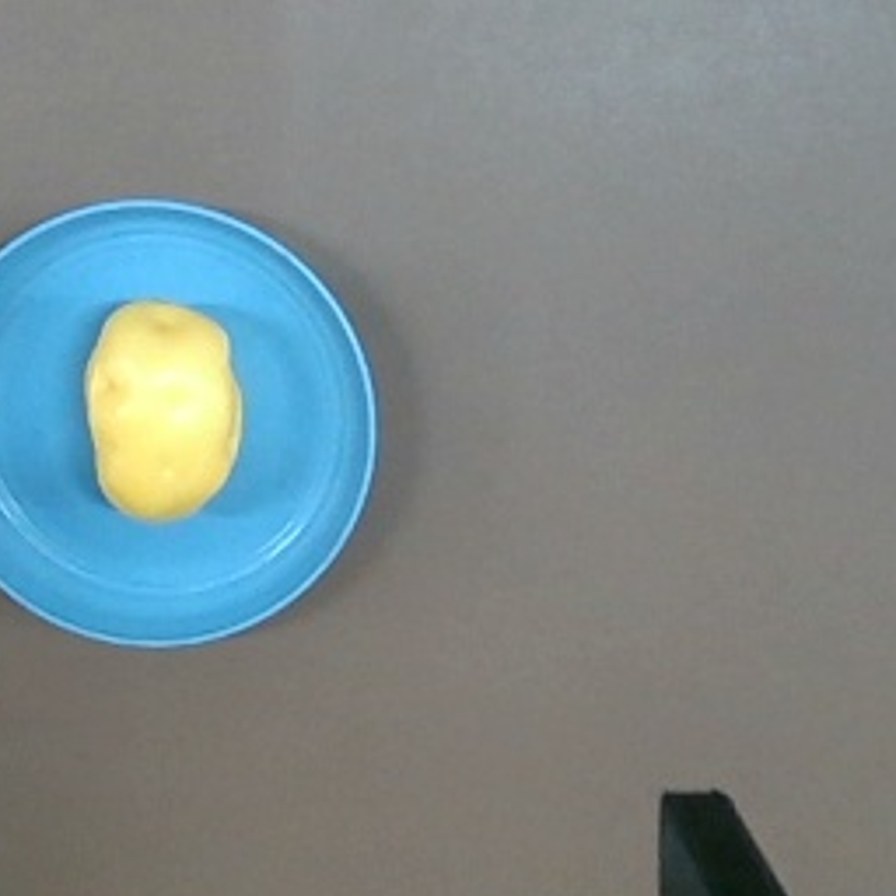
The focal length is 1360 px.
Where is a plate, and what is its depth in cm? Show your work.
Position in the image: (106, 575)
Opposite edges: (150, 201), (150, 645)
Apparent size = 645 - 201 = 444 px
True size ≈ 19.7 cm
Depth = focal length · true size / apparent size = 1360 · 19.7 / 444 = 60.3 cm
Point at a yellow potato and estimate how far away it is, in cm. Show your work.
Position in the image: (159, 372)
Opposite edges: (162, 302), (162, 519)
Apparent size = 519 - 302 = 217 px
True size ≈ 9.0 cm
Depth = focal length · true size / apparent size = 1360 · 9.0 / 217 = 56.4 cm
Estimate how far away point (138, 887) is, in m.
0.643
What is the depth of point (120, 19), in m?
0.583
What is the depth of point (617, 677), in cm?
62.2
